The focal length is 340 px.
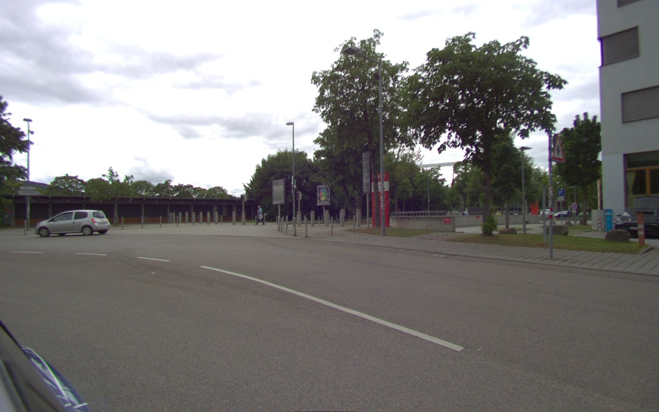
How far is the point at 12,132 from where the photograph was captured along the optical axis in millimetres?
32171

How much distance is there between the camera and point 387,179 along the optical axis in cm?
2120

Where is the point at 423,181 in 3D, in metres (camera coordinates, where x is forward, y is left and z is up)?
(71.11, -20.46, 4.79)

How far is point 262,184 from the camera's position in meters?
52.6

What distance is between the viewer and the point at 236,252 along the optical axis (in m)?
10.8

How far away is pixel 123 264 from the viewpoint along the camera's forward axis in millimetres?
9004

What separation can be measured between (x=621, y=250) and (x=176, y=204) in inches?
1793

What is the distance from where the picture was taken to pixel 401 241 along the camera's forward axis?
13304 mm

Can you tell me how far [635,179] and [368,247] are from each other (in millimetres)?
20555

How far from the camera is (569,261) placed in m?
7.97

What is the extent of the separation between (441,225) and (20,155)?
137 feet

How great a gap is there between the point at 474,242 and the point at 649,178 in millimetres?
24009

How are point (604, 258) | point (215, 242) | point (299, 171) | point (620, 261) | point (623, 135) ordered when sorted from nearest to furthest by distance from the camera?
point (620, 261)
point (604, 258)
point (215, 242)
point (623, 135)
point (299, 171)

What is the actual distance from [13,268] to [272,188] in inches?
1629

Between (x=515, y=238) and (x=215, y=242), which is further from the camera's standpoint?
(x=215, y=242)

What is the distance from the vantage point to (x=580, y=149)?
30.1 meters

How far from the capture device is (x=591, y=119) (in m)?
31.4

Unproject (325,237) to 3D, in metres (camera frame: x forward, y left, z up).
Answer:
(15.80, -0.05, -1.46)

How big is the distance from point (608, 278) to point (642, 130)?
2121 centimetres

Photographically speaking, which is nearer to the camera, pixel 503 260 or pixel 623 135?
pixel 503 260

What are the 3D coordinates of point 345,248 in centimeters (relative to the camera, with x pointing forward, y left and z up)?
(1188, -74, -146)

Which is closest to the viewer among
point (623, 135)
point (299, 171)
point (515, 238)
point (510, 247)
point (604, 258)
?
point (604, 258)

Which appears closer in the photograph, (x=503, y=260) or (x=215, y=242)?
(x=503, y=260)
